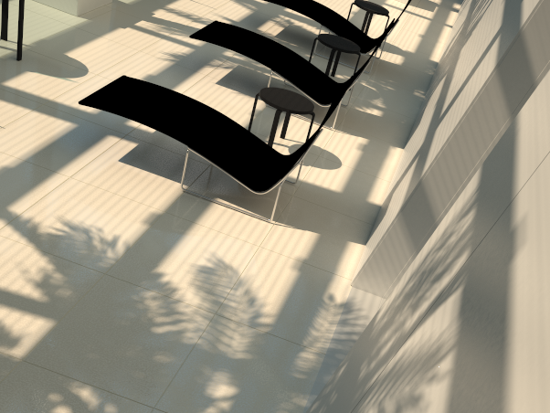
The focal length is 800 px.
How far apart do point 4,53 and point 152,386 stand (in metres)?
5.18

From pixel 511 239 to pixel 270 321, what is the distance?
134 inches

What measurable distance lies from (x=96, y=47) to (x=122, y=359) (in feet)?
18.3

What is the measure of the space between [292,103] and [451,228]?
486 centimetres

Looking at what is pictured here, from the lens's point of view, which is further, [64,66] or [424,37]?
[424,37]

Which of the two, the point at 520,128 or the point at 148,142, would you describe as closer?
the point at 520,128

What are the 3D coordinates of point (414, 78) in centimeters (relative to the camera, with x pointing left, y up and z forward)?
(-205, 183, 1221)

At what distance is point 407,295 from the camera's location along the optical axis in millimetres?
3630

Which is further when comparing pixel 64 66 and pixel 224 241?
pixel 64 66

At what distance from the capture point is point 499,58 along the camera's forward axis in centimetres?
560

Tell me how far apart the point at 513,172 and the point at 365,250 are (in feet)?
12.6

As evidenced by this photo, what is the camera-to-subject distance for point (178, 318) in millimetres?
5452

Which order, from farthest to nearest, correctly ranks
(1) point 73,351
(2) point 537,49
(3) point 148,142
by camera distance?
(3) point 148,142 > (2) point 537,49 > (1) point 73,351

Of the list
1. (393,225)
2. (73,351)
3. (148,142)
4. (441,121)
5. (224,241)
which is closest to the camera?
(73,351)

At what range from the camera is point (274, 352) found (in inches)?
211

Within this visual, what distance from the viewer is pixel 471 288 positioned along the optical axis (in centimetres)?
256

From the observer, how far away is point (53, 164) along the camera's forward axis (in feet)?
22.9

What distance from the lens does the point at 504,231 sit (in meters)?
2.59

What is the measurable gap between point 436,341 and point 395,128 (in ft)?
25.1

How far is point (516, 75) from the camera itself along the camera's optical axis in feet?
18.1

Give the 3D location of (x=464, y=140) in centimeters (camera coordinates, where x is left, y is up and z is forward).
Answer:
(-133, 46, 575)

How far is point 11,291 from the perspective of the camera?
5.28 meters

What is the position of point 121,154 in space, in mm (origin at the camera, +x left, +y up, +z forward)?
(1346, 428, 7453)
